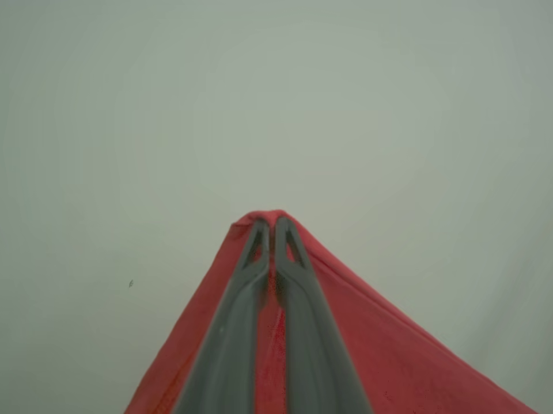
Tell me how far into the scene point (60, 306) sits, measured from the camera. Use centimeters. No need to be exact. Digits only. 30
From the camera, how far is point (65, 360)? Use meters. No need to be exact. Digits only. 0.31
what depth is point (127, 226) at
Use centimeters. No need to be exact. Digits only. 32
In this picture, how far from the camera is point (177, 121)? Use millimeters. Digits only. 320
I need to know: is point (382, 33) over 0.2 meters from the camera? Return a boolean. true
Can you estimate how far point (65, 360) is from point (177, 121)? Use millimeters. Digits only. 320
